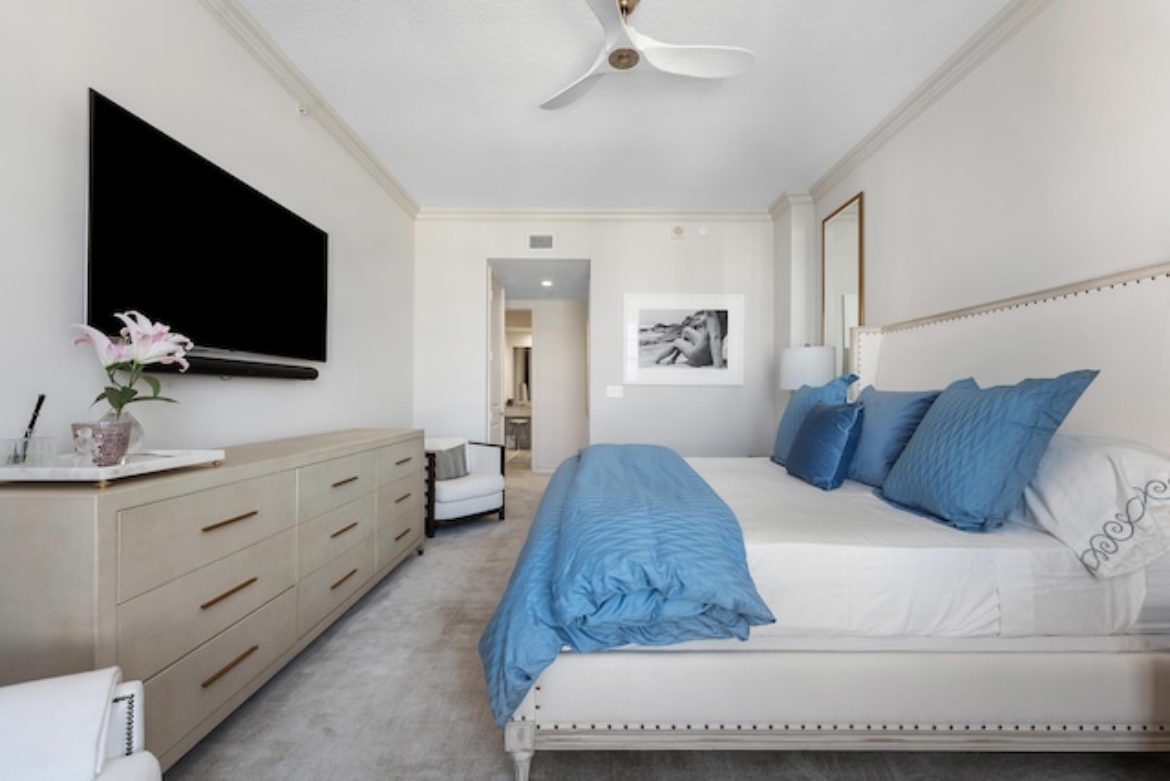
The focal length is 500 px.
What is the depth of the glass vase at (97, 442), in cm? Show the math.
Endpoints: (72, 437), (130, 437)
Actual size ~ 14.4 cm
Size in the image = 130 - 72 = 58 px
Distance = focal length * actual size / size in the image = 500 * 14.4 / 58 = 124.1 cm
